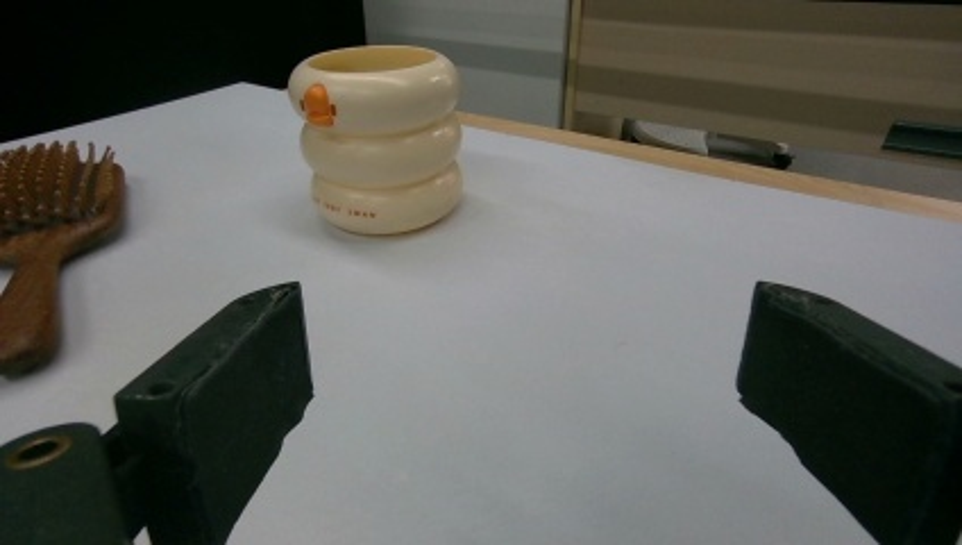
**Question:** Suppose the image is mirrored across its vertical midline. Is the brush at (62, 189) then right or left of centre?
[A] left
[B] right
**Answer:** B

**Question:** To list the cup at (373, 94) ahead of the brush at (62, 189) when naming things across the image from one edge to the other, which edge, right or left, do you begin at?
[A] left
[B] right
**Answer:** B

